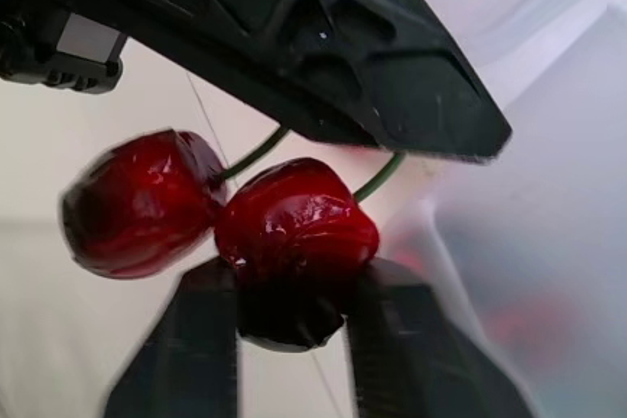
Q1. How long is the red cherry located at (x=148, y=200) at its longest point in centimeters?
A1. 3.2 centimeters

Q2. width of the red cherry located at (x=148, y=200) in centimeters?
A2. 2.2 centimeters

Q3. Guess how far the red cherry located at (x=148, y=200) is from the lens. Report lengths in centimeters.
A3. 9.4 centimeters

